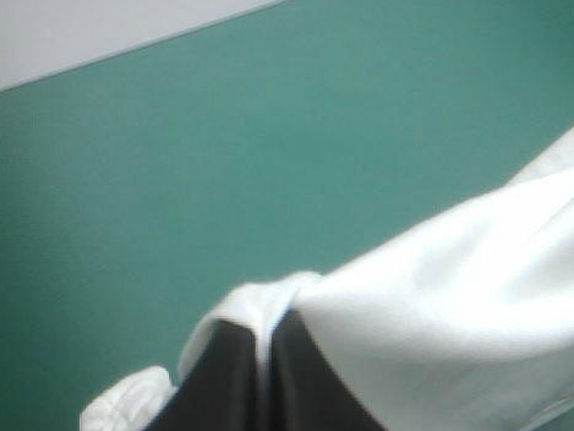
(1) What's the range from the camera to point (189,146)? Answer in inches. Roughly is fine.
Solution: approximately 24 in
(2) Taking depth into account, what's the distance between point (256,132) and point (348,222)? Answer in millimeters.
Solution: approximately 135 mm
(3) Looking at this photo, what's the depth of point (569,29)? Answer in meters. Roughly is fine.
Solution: approximately 0.75 m
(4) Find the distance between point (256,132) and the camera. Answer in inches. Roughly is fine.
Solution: approximately 24 in
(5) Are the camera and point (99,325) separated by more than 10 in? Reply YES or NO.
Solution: YES
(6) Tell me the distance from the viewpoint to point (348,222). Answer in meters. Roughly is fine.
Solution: approximately 0.58 m
